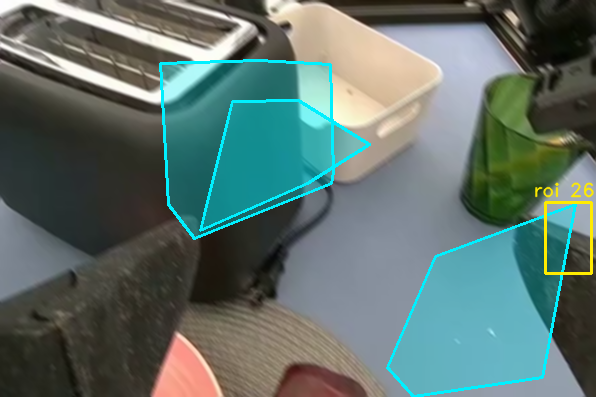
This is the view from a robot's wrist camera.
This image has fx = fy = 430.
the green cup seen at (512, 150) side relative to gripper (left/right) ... right
